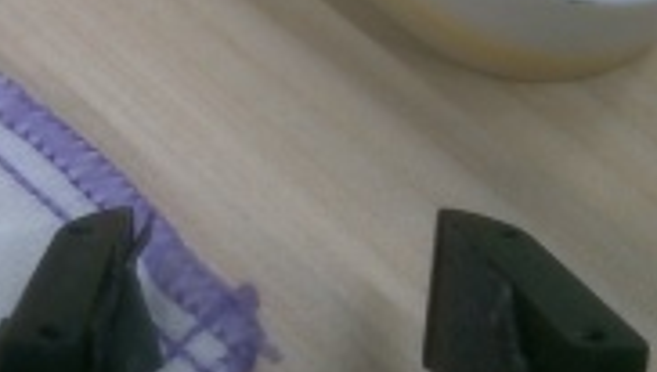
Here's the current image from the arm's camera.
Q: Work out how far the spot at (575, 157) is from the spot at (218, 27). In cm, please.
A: Around 6.5 cm.
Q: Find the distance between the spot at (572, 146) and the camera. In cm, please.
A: Roughly 14.1 cm.
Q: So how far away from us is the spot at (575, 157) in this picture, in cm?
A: It's 14.1 cm away.
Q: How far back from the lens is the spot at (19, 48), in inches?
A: Roughly 5.1 in from the viewpoint.
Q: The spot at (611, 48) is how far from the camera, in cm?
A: That's 13.6 cm.
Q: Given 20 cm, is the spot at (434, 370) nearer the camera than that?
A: Yes
